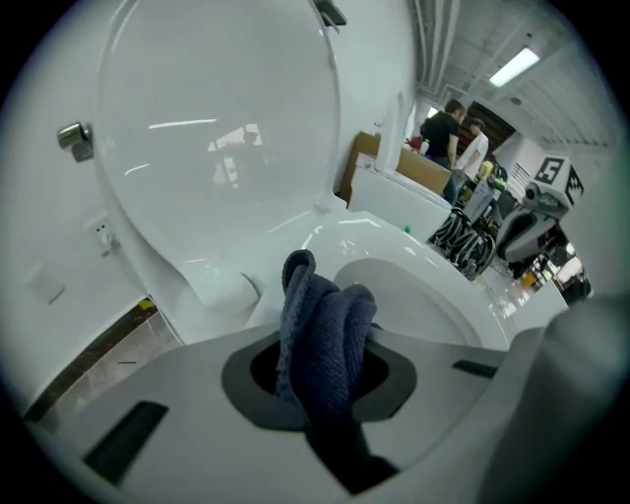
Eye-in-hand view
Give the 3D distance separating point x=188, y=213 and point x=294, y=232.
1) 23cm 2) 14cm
2) 14cm
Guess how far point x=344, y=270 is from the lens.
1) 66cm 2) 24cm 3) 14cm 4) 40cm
2) 24cm
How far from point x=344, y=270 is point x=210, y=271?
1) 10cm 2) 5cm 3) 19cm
3) 19cm
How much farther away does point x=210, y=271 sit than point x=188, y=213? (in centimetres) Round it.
3cm
